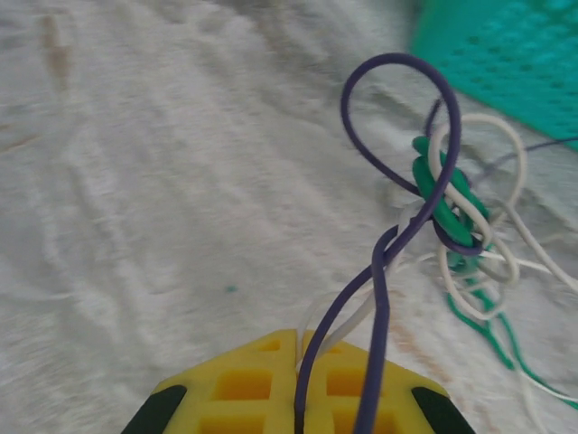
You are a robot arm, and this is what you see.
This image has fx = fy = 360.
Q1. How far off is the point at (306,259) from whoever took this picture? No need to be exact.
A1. About 0.18 m from the camera.

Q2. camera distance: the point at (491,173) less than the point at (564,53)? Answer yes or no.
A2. No.

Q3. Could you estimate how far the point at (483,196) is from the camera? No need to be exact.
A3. 0.22 m.

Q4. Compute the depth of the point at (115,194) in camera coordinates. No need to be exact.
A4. 0.17 m from the camera.

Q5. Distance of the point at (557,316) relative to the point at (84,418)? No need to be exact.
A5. roughly 0.25 m

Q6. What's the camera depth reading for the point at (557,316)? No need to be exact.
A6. Somewhere near 0.21 m.

